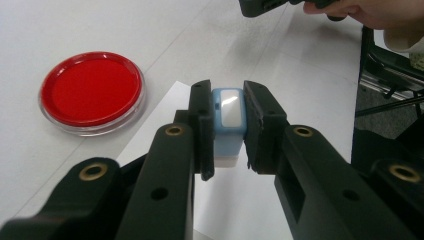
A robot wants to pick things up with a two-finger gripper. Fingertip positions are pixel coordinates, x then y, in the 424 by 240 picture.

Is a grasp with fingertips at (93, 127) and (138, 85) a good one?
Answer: No

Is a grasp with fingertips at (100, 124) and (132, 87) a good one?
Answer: No

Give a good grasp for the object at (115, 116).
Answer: [[39, 118], [147, 76]]

